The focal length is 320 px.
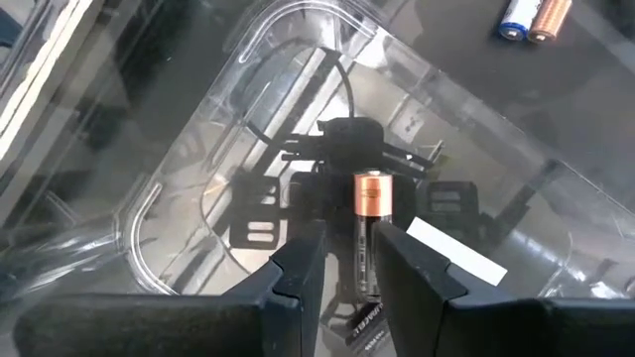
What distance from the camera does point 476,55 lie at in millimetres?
128

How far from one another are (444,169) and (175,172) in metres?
0.116

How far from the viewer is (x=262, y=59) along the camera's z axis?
13.4 cm

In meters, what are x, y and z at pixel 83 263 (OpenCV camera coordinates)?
(-0.112, 0.039, 0.150)

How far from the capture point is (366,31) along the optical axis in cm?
13.0

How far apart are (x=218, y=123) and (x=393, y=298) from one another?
9.9 cm

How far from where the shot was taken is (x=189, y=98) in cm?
13.7

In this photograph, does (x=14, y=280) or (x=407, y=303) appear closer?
(x=407, y=303)

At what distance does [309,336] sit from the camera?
7.1cm

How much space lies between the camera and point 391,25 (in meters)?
0.129

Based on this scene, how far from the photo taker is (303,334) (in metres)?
0.062

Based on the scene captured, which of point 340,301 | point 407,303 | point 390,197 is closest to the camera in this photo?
point 407,303

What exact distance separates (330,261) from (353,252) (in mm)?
11

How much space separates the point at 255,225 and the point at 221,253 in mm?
20

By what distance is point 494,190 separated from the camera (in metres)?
0.133

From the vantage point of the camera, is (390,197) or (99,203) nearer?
(390,197)

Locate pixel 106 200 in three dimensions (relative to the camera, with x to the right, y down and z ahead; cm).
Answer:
(-9.7, 0.9, 14.5)

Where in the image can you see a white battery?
[455,251]
